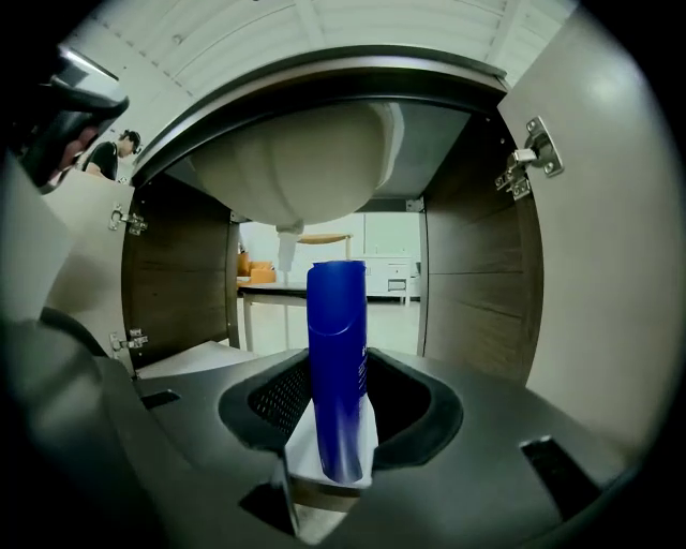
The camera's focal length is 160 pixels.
the camera and the bottle located at (337, 353) less than 0.04 metres apart? Answer yes or no.

No.

the depth at the point at (332, 253)? Round it.

3.1 metres.

Could you estimate how far the point at (443, 168) is from the camera? Round it.

0.3 metres.

In terms of distance to the camera, which is greater: the point at (459, 210) or the point at (382, 305)?

The point at (382, 305).

For the point at (270, 238) and the point at (266, 207), whose distance to the camera is larger?

The point at (270, 238).

